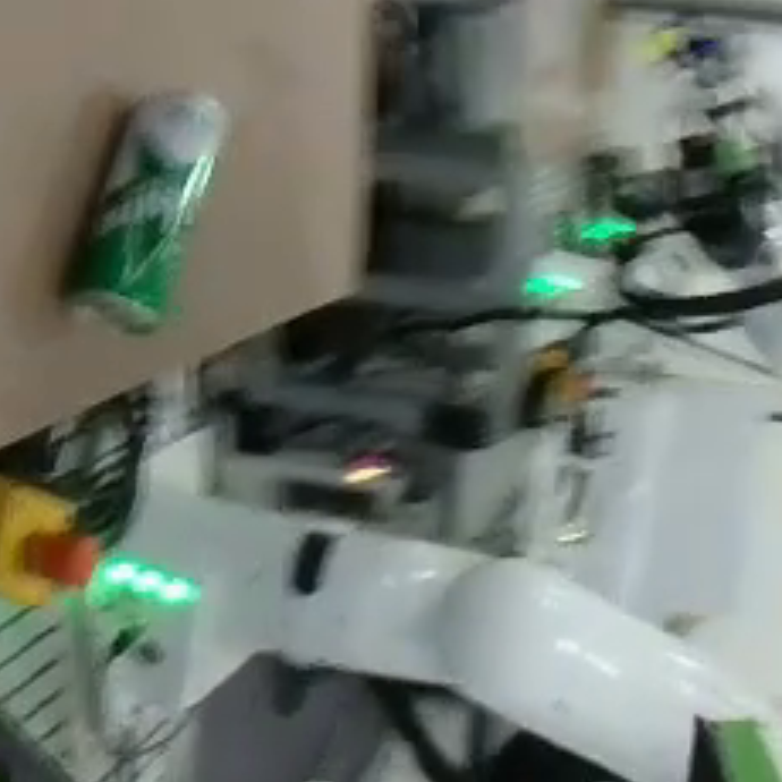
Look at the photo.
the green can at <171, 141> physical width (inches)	2
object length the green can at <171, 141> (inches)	5
